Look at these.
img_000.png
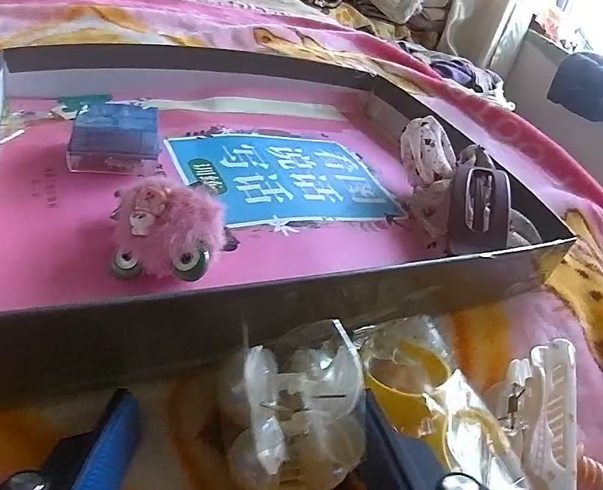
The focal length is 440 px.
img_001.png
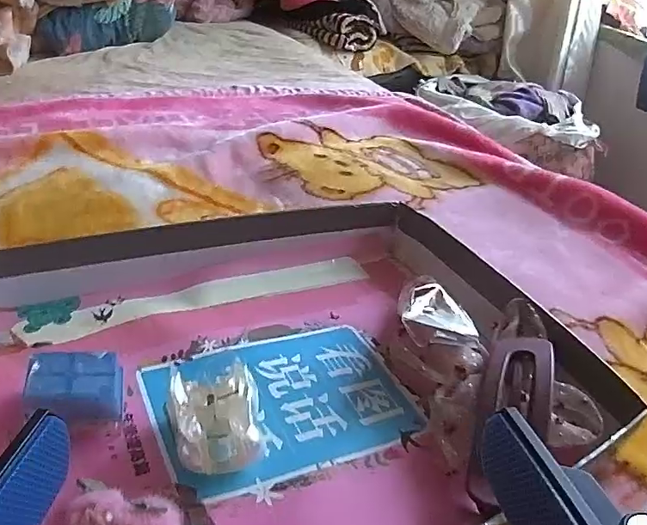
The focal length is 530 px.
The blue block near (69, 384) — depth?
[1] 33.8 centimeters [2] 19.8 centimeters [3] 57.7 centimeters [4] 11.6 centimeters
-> 2
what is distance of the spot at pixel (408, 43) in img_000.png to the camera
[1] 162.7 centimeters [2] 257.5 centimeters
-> 1
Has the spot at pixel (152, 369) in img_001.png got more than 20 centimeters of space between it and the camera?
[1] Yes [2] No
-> 1
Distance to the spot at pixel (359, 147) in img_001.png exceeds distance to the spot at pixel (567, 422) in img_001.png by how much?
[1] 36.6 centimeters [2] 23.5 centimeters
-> 1
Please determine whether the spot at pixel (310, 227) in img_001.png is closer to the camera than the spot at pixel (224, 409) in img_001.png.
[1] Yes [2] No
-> 2
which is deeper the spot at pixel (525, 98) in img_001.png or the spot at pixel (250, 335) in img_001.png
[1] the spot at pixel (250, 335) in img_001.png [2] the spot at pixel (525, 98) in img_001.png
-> 2
